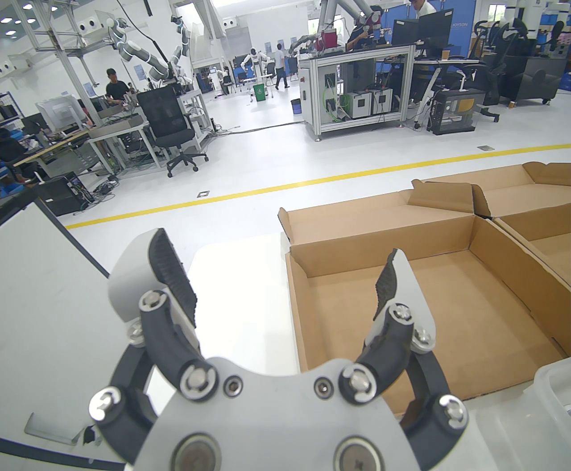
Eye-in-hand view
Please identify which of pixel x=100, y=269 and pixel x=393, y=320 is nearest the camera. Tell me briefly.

Pixel x=393, y=320.

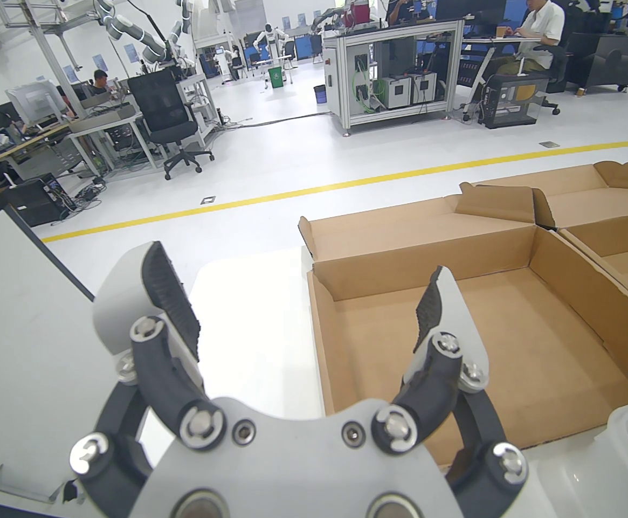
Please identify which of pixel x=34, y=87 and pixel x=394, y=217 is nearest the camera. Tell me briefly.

Pixel x=394, y=217.

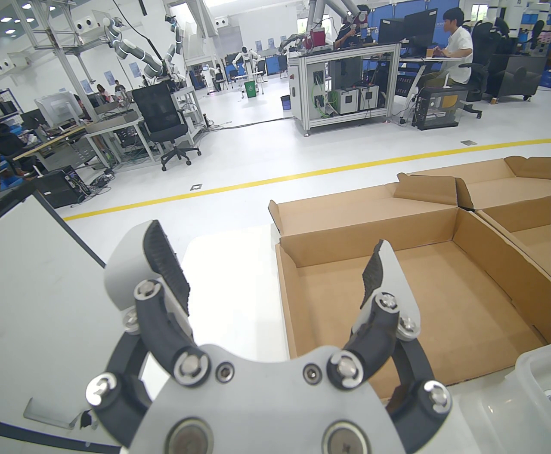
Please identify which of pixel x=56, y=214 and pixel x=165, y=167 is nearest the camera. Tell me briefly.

Pixel x=56, y=214.

